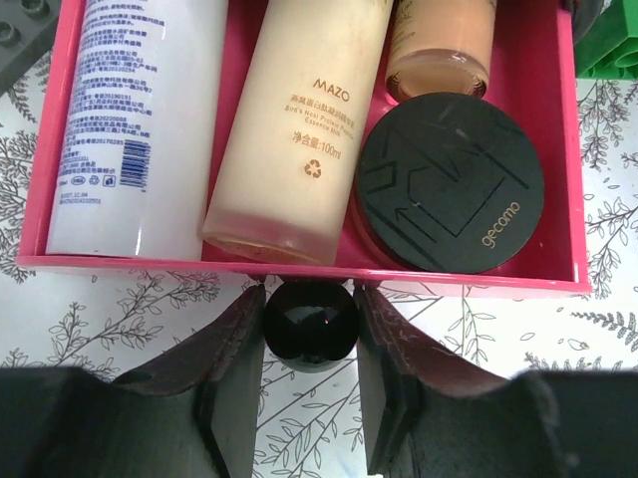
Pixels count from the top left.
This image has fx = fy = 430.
(1) What's the depth to the point at (360,327), in inches? Leave out the unit.
Solution: 5.0
(2) What's the depth to the point at (3,100), in inches? Leave out the unit.
Solution: 6.9
(3) What's the depth to the point at (364,59), in inches? Leave out the unit.
Solution: 5.4
(4) What's the depth to the point at (284,170), in inches? Leave out the unit.
Solution: 5.0
